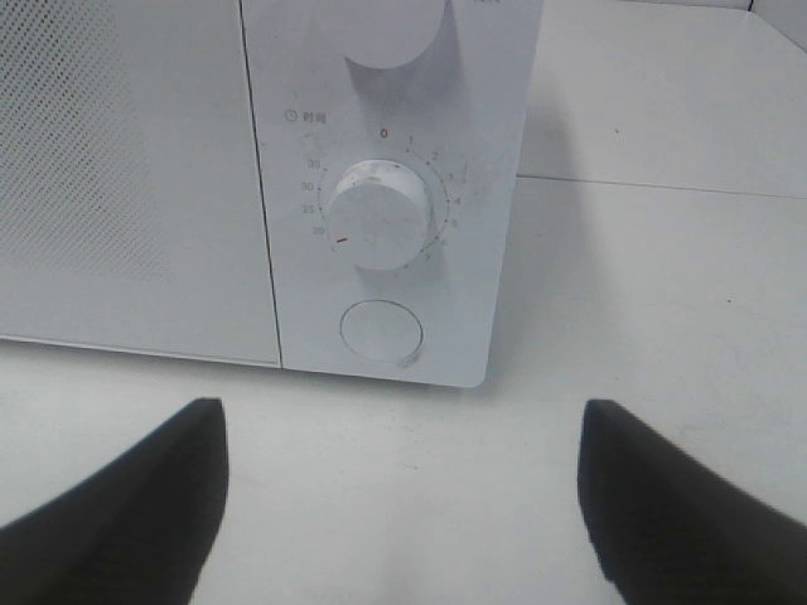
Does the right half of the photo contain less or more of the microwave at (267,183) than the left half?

Less.

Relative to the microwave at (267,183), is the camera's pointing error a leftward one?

No.

